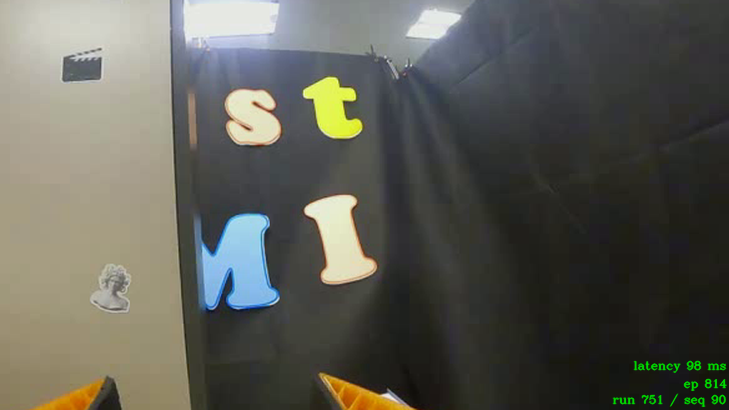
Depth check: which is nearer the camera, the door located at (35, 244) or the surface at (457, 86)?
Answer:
the door located at (35, 244)
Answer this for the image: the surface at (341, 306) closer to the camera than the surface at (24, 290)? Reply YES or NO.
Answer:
NO
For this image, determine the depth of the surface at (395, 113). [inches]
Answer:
about 44.5 in
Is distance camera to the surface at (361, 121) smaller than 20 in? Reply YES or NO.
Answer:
NO
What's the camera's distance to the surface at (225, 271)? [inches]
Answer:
about 32.9 in
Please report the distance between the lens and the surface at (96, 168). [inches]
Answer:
about 10.9 in
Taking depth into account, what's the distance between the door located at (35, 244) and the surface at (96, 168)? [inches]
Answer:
about 3.7 in
